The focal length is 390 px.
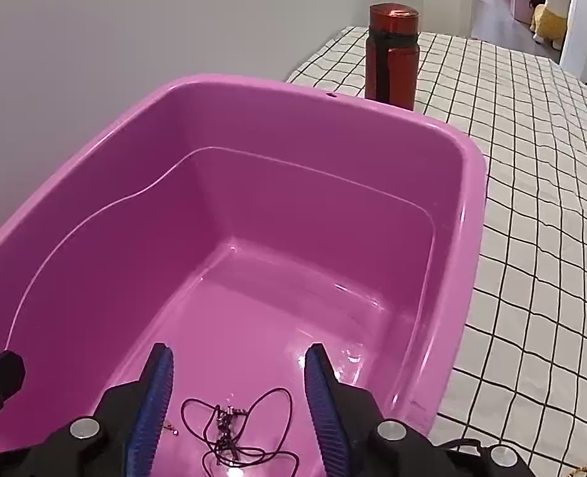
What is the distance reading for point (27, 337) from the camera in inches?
8.52

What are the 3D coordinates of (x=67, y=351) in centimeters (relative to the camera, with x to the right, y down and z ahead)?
(-17.5, 8.7, 25.4)

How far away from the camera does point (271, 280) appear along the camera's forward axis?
1.243ft

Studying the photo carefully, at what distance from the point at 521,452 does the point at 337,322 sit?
21.8 cm

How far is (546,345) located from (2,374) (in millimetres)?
433

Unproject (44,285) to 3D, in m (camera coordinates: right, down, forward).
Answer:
(-0.170, 0.031, 0.224)

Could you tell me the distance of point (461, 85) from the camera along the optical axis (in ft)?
2.098

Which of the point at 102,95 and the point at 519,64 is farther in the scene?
the point at 519,64

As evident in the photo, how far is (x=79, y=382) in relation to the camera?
27.0 cm

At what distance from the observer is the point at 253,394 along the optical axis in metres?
0.305

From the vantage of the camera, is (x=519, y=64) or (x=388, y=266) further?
(x=519, y=64)

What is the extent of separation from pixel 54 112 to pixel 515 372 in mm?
486

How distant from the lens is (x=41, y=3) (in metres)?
0.223

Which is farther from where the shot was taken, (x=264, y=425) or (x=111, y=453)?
(x=264, y=425)

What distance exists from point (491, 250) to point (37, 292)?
44.1 centimetres

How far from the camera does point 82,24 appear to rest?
0.270 metres

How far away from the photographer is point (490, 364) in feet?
1.034

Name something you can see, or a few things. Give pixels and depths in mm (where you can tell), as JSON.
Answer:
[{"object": "red metal bottle", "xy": [393, 54], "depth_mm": 438}, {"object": "dark pendant", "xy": [224, 444], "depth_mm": 275}, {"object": "pink plastic tub", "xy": [474, 217], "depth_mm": 181}, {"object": "checked cloth", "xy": [581, 217]}]
